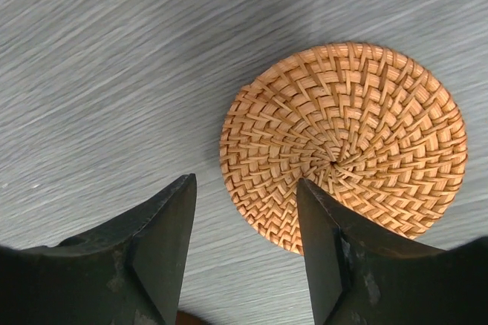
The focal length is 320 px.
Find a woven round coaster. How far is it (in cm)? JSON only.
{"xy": [345, 119], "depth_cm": 13.3}
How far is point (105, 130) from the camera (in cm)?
16.5
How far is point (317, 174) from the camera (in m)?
0.145
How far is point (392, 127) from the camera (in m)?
0.131
